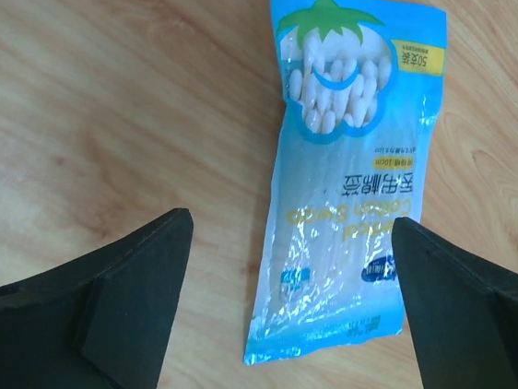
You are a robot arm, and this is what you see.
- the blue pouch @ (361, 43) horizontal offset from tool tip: 29 mm right.
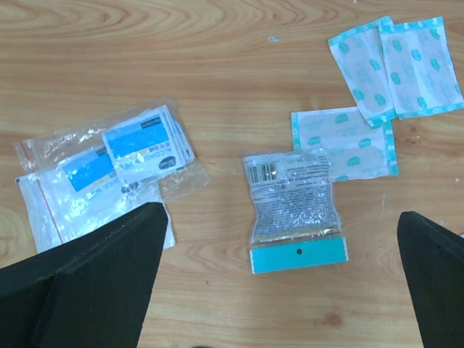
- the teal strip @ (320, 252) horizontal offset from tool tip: 31 mm right.
